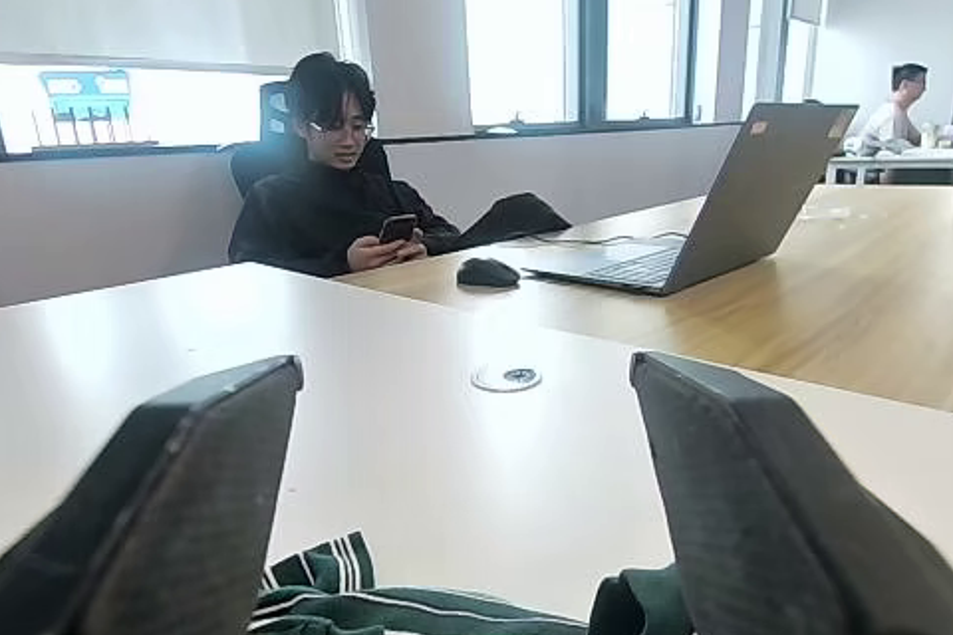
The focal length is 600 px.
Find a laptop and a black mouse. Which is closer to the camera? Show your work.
Laptop: at (797, 137), depth ≈ 75.2 cm
Black mouse: at (485, 272), depth ≈ 86.7 cm
Depths: 75.2 < 86.7
Closer: laptop
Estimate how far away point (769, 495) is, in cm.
6.2
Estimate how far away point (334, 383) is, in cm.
52.1
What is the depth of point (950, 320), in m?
0.583
